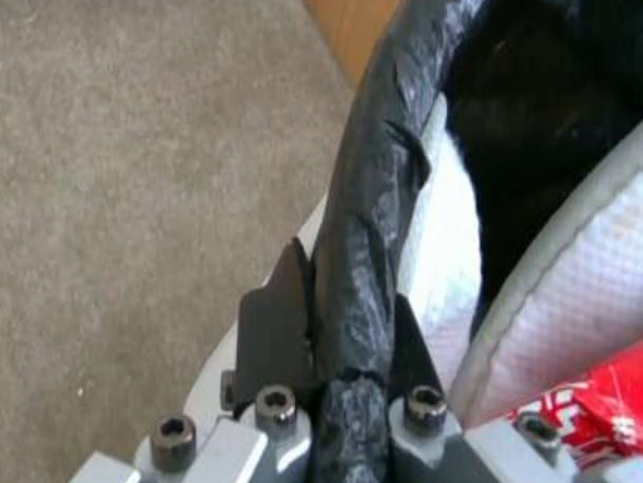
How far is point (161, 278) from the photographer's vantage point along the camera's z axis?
20.42 inches

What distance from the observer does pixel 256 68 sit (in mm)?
682

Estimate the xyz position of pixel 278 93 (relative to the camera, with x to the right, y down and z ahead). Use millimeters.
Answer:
(-57, -144, 676)

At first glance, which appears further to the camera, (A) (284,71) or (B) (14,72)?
(A) (284,71)

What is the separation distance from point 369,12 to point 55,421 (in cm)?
50.5

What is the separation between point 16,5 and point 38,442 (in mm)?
400

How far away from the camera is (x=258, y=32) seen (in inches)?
27.86

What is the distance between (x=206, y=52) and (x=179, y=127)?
0.336ft

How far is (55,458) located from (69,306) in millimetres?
110

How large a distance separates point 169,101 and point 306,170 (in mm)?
177

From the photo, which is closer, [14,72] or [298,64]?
[14,72]

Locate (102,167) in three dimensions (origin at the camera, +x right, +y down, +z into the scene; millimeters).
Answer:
(-239, -61, 545)

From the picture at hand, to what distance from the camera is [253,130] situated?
638mm

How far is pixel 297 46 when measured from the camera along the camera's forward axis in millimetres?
722

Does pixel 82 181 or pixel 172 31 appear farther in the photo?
pixel 172 31

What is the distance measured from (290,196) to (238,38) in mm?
193

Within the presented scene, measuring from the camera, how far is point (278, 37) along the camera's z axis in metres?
0.717

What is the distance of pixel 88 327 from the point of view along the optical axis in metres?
0.472

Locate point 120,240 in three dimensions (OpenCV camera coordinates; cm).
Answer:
(-20.9, -0.1, 51.9)

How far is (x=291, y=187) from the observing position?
62.4 centimetres

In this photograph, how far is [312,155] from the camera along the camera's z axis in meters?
0.655
